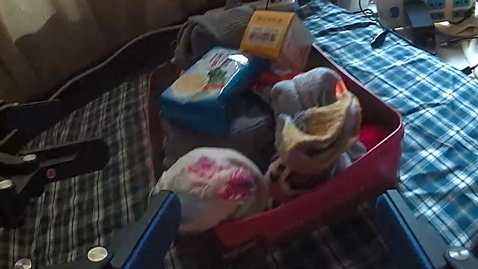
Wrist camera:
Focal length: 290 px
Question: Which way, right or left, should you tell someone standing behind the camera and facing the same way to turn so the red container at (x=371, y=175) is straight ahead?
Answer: Right

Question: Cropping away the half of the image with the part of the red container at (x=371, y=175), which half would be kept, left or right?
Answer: Left

